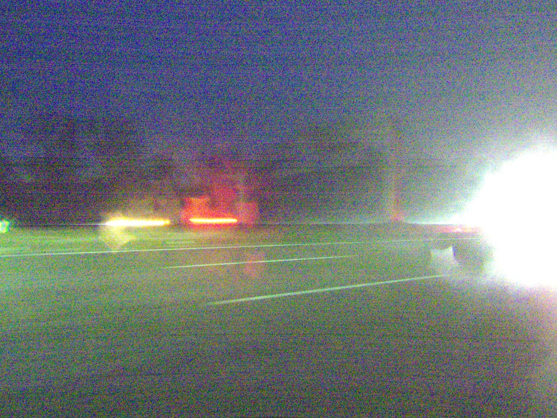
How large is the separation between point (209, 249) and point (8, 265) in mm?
5533

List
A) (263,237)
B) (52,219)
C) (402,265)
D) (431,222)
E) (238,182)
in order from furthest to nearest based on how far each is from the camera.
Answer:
(238,182) > (431,222) > (263,237) > (52,219) > (402,265)

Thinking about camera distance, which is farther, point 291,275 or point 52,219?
point 52,219

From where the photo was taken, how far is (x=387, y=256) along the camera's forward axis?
36.8 ft

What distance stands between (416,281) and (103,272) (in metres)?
6.96

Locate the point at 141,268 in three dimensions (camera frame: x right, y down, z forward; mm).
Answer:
(-3305, 1380, 8226)

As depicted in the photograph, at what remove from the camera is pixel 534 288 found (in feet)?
23.2

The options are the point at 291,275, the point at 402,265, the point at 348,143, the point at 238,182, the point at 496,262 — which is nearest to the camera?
the point at 291,275

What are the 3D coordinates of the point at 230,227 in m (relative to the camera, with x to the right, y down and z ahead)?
(-2.10, 0.79, 15.02)

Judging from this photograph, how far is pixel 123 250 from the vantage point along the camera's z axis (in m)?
11.1

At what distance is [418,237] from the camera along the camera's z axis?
65.8 ft

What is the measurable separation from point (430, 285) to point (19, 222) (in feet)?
48.7

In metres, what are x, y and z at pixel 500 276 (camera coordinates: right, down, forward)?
(5.27, 1.53, 8.19)

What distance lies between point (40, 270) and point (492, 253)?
46.3 feet

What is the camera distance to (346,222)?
18448 mm

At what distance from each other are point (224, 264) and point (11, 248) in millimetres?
7264

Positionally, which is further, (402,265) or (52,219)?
(52,219)

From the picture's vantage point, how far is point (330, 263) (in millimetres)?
9639

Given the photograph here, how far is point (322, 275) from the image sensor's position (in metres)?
7.87

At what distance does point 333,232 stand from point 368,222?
261 cm

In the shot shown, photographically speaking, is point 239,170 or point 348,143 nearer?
point 348,143

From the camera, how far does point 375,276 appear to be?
7.91 metres

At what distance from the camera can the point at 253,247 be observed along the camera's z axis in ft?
42.2
